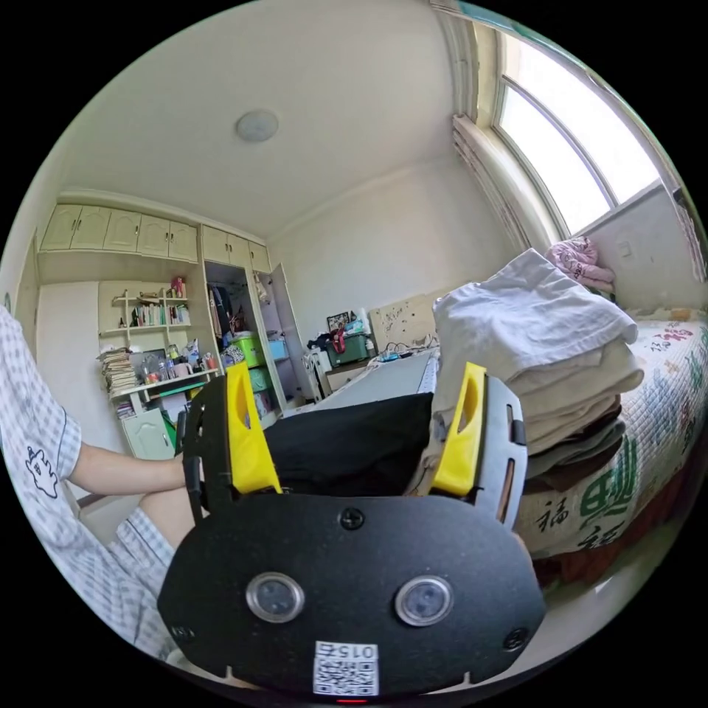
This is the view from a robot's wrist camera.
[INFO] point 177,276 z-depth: 2.48 metres
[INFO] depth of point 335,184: 2.75 metres
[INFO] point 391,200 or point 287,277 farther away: point 287,277
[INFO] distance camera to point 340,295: 3.33 metres
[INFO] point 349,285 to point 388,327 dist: 0.95 metres
